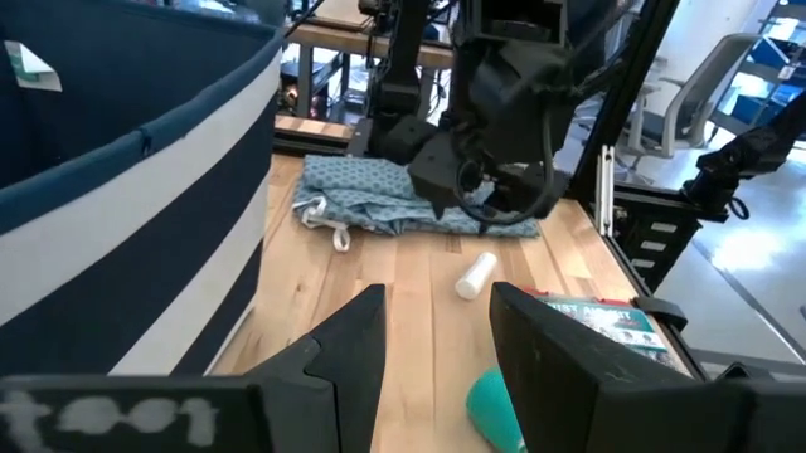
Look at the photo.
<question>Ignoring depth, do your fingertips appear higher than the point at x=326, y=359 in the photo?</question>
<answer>Yes.</answer>
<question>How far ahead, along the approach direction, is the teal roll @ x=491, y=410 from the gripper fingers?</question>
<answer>Roughly 0.154 m.</answer>
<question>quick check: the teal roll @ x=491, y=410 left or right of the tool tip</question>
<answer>Easy: right.</answer>
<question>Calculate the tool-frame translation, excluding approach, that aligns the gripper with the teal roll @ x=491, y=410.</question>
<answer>It's 0.056 m to the right and 0.185 m down in the gripper's frame.</answer>
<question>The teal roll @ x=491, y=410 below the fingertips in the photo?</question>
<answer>Yes.</answer>
